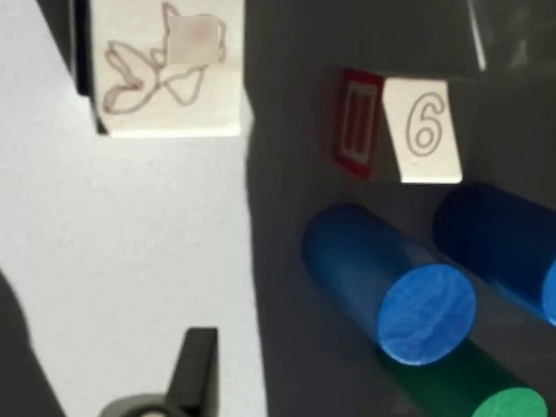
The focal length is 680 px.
Prompt: Let's figure out how wide the blue block at pixel (402,294) is. Reply in plain English.
Response: I'd say 1.1 inches.

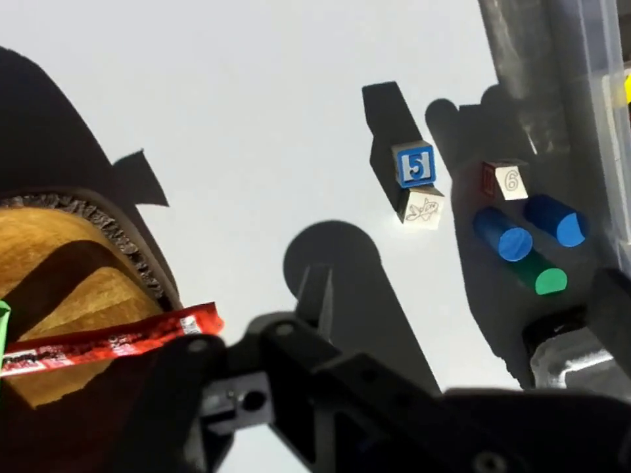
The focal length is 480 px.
Prompt: Let's figure out how wide the blue-faced cube at pixel (413,155) is. Reply in plain English.
Response: I'd say 1.3 inches.

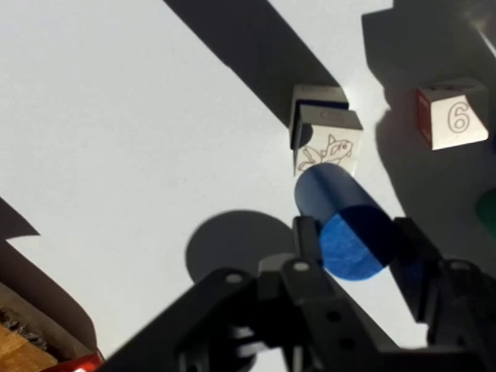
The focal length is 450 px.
Prompt: Let's figure out how wide the cube at pixel (450,101) is. Reply in plain English.
Response: I'd say 1.5 inches.

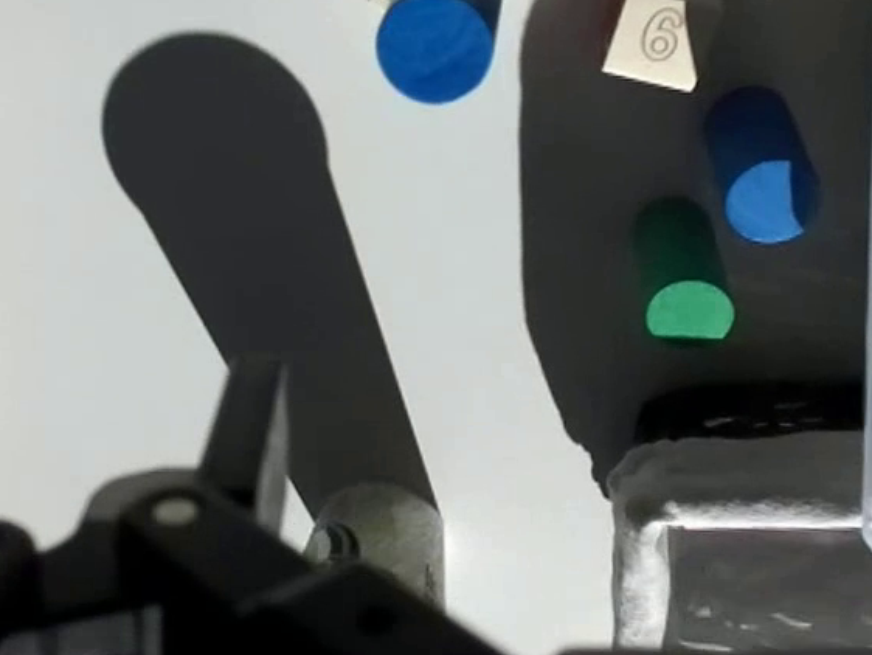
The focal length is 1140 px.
Prompt: Let's figure out how wide the green cylinder at pixel (681,270) is. Reply in plain English.
Response: I'd say 1.1 inches.

